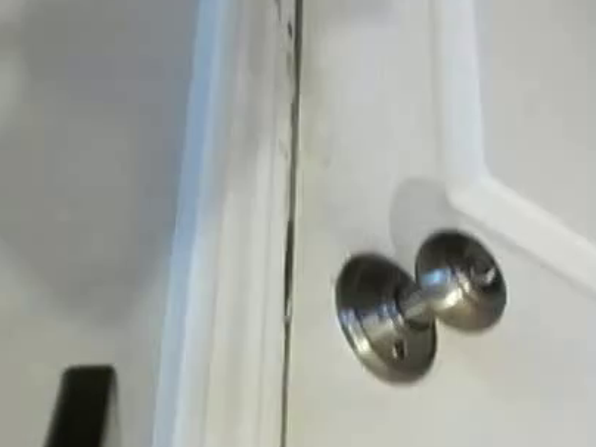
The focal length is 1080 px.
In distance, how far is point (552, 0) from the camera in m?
0.889

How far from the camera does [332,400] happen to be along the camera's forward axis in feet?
1.631

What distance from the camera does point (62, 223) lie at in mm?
417

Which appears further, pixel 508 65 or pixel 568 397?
pixel 508 65

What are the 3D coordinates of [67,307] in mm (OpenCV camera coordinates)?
(-87, 31, 399)

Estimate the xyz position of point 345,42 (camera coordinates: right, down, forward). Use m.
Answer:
(0.027, -0.105, 0.646)

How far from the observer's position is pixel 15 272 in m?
0.390

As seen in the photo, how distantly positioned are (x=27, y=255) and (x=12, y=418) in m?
0.066

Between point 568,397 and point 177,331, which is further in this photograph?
point 568,397

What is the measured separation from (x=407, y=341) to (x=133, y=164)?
17.7 cm

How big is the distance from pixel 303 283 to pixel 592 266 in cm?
29.3

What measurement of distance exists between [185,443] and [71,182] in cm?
11.4

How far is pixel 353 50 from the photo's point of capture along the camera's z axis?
2.120 ft

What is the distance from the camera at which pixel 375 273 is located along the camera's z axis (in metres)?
0.557

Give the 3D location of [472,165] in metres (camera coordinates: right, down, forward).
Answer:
(0.107, -0.035, 0.685)

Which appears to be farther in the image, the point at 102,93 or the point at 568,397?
the point at 568,397

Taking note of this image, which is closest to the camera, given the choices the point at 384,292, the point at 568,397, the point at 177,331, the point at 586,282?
the point at 177,331

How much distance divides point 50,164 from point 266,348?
121 millimetres

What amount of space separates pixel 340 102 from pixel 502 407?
0.190 m

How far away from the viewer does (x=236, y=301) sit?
46.3cm

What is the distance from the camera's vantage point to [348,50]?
0.641 metres

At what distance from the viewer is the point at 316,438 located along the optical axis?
478 mm

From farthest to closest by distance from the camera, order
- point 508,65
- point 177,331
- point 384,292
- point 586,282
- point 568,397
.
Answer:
point 508,65 → point 586,282 → point 568,397 → point 384,292 → point 177,331
